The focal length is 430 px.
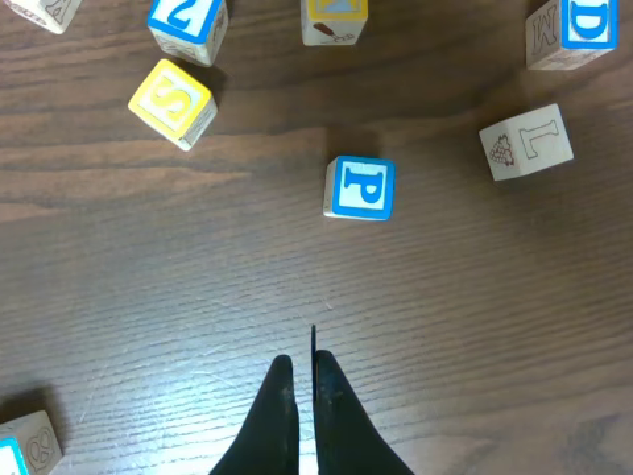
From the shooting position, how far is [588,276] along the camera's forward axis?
261 mm

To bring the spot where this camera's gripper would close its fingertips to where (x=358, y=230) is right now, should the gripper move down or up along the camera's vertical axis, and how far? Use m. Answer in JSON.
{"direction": "up", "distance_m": 0.039}

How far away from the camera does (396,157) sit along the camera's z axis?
0.803ft

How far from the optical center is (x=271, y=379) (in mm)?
82

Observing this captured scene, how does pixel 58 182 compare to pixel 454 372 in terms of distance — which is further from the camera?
pixel 454 372

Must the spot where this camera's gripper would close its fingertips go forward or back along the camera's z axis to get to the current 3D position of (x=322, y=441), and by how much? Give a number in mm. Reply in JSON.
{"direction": "back", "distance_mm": 32}

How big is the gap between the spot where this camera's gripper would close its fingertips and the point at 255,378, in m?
0.152

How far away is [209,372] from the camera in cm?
23.4

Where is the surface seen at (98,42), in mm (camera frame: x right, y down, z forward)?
(-118, -105, 223)

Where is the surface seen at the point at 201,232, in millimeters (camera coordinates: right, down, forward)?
(-63, -3, 232)

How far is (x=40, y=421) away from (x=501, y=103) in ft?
1.013

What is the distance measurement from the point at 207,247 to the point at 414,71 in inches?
6.02

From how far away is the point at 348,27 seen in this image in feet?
0.715

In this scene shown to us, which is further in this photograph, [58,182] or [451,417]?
[451,417]

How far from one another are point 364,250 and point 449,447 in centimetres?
12.6

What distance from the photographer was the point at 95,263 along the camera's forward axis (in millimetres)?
225

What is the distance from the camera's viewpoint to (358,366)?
244mm

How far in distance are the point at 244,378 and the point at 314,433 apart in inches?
7.23

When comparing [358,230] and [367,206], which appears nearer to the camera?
[367,206]

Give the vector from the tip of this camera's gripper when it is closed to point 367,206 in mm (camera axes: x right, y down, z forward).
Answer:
(30, -50, 116)

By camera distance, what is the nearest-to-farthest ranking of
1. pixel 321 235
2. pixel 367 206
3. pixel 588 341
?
pixel 367 206, pixel 321 235, pixel 588 341

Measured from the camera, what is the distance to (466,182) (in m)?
0.250

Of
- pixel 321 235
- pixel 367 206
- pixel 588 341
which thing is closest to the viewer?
pixel 367 206

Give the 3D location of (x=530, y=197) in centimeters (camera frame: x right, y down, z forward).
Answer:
(12.5, -2.4, 25.5)

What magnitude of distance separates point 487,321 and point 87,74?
26.3 cm

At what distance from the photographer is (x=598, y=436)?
0.863ft

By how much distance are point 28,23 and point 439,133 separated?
233 millimetres
